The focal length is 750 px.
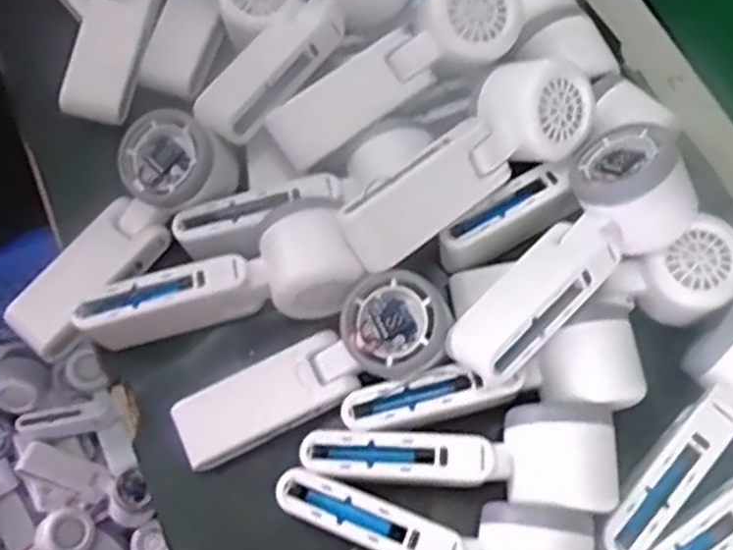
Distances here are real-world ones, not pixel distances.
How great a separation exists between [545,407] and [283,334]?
16.8cm

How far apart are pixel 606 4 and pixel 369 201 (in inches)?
10.66

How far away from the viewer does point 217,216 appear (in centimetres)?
44.9

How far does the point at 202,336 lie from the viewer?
1.520 feet

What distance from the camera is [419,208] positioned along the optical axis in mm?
412

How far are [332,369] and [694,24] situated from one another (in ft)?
2.036

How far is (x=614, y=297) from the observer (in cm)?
42.7

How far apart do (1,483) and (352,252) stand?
671 millimetres

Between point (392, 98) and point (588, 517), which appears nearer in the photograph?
point (588, 517)

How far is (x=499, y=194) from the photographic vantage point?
443 mm

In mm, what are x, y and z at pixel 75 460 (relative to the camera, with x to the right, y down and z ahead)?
(-341, 217, 889)

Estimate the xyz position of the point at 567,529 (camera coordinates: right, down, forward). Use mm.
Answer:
(99, 126, 369)

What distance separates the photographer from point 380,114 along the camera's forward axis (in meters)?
0.455

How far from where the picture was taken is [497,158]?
427 mm

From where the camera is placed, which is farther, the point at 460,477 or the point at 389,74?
the point at 389,74

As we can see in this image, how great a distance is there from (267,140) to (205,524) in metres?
0.231

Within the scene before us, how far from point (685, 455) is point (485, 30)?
26.4cm

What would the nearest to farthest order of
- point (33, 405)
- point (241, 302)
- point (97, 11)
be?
1. point (241, 302)
2. point (97, 11)
3. point (33, 405)

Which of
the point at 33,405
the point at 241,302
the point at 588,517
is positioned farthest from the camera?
the point at 33,405

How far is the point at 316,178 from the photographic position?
1.479ft

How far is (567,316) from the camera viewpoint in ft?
1.298

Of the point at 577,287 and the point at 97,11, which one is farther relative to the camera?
the point at 97,11

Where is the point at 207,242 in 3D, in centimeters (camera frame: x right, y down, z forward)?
(-9.3, -1.9, 44.5)
